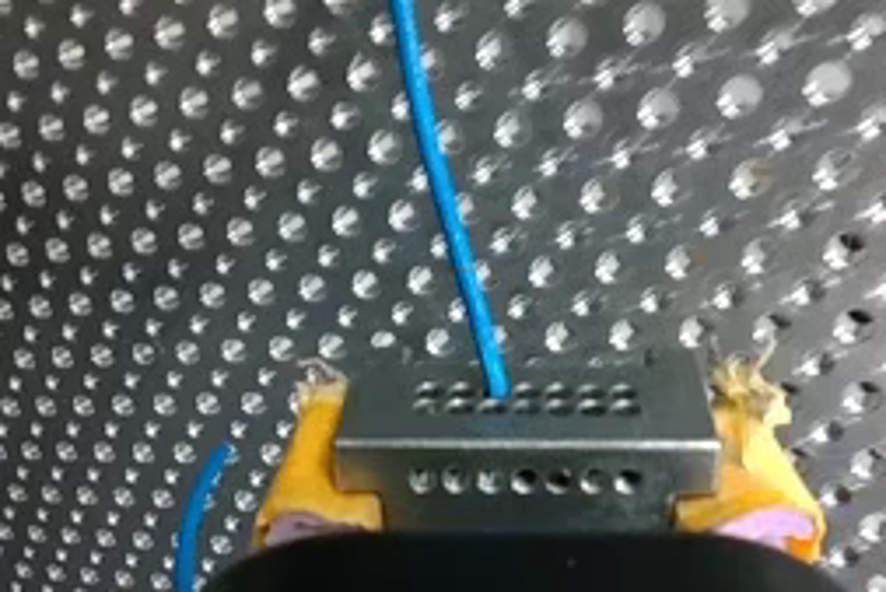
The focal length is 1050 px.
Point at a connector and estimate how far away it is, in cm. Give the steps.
Location: (523, 411)
Endpoints: (337, 439), (716, 439)
Size in the image = 716 - 337 = 379 px
True size: about 4.2 cm
Distance from the camera = focal length * true size / size in the image = 1050 * 4.2 / 379 = 11.6 cm
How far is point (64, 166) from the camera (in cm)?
34.3
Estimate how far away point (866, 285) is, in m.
0.258
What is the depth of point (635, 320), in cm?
28.7
